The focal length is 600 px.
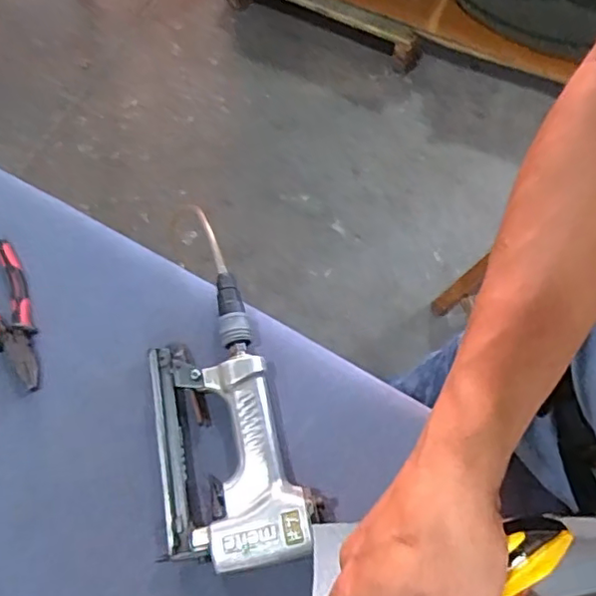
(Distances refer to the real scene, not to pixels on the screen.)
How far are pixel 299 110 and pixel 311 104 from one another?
0.036 meters

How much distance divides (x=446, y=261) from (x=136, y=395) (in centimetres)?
100.7

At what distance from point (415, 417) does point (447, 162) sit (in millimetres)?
1114

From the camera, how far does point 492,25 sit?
139.7cm

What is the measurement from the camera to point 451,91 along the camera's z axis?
1.552 metres

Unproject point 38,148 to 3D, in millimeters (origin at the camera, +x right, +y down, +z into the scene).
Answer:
(-644, -372, 1499)

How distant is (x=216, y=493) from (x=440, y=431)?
0.280m

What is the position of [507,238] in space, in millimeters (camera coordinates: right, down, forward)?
(104, -29, 300)

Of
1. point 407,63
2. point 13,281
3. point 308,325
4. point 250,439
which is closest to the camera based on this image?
point 250,439

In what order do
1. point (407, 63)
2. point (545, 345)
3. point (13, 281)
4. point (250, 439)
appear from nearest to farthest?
point (545, 345), point (250, 439), point (13, 281), point (407, 63)

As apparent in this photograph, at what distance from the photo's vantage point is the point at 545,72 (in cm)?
143.6

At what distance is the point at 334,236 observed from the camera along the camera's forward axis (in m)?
1.419

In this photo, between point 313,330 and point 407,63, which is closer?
point 313,330

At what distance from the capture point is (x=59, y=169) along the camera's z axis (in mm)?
1484

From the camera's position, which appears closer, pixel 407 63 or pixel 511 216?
pixel 511 216

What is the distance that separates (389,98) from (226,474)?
1.298m

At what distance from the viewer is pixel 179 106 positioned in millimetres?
1551

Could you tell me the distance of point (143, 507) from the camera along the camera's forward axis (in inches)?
19.77

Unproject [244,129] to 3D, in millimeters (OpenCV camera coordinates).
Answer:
(-139, -441, 1578)

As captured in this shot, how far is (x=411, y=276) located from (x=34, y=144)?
98.3cm

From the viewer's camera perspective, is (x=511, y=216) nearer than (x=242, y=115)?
Yes

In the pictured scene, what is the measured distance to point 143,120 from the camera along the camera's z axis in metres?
1.546

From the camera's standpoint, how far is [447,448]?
0.269 m
